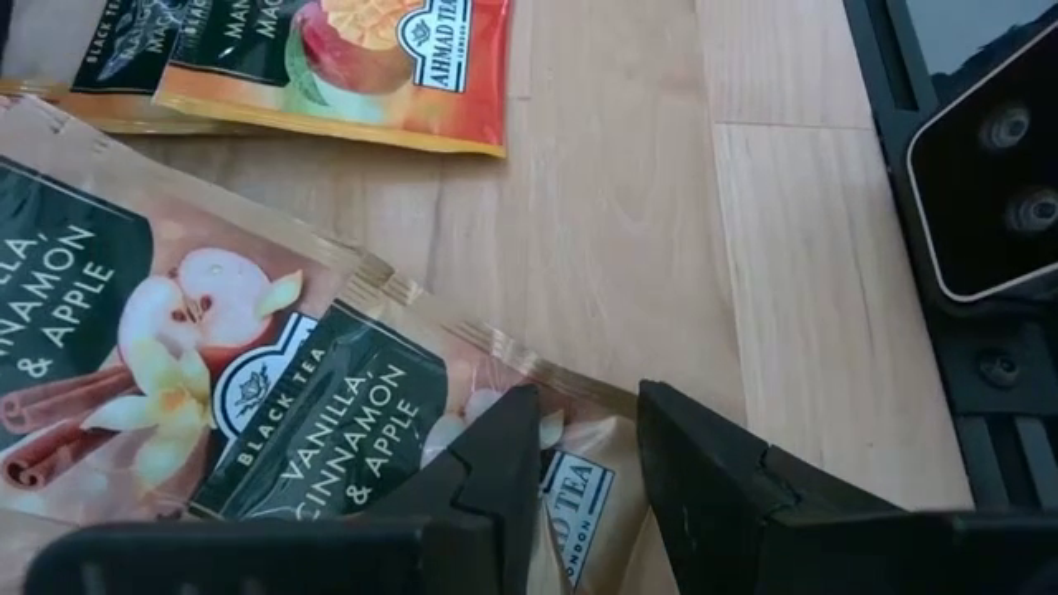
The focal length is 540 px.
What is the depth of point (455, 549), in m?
0.044
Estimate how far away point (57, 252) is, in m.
0.102
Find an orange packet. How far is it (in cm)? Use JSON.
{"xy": [381, 71], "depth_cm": 13.0}
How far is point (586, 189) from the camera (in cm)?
12.9
